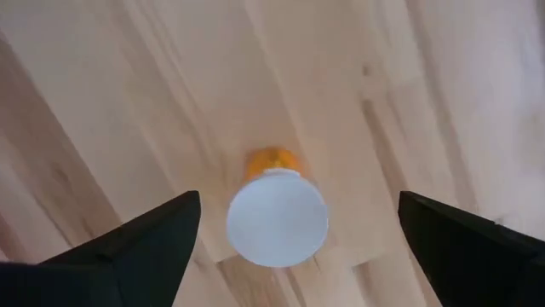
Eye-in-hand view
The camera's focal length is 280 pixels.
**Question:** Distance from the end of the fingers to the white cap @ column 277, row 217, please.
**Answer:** 17 mm.

